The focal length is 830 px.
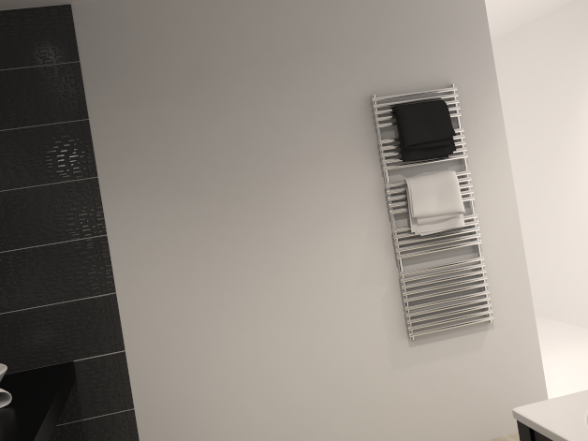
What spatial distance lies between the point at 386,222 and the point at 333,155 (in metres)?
0.44

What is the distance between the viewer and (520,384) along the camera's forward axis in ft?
14.6

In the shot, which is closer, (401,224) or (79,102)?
(79,102)

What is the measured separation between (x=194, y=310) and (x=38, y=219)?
0.85m

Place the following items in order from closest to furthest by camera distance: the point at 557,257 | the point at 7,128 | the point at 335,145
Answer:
the point at 7,128, the point at 335,145, the point at 557,257

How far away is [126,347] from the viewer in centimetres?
410

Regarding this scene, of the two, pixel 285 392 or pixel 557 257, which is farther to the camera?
pixel 557 257

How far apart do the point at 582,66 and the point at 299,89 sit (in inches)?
108

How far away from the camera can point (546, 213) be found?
6.90 metres

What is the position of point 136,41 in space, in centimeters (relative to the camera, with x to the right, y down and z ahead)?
(-77, -87, 408)

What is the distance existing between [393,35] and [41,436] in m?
2.60

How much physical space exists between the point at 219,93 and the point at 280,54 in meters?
0.37

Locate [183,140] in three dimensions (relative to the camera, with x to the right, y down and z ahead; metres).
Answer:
(-0.54, -0.39, 4.13)

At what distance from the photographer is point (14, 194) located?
157 inches

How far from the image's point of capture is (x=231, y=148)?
417 cm

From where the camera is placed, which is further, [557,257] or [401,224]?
[557,257]

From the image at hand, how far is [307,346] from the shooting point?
167 inches

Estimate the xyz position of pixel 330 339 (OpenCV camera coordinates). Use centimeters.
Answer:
(19, 60, 427)

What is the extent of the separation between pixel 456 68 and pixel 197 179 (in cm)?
149

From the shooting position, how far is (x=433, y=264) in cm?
435

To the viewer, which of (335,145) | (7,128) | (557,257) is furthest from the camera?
(557,257)

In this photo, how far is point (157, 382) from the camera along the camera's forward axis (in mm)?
4124

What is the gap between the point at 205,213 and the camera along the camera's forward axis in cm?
415
